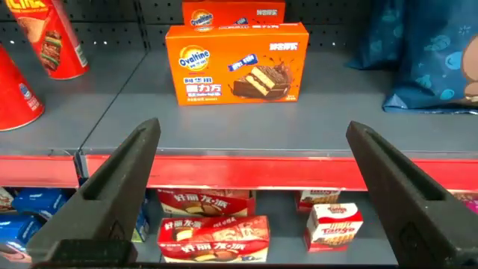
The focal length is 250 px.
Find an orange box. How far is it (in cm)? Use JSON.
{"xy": [236, 63], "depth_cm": 33.5}
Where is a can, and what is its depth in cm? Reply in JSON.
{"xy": [40, 15], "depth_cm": 36.8}
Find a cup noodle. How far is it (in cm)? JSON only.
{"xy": [336, 220], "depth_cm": 53.4}
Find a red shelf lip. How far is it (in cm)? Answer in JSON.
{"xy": [28, 171], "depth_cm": 30.1}
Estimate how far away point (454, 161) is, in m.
0.286
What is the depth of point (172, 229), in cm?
52.7
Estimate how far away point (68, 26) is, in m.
0.403
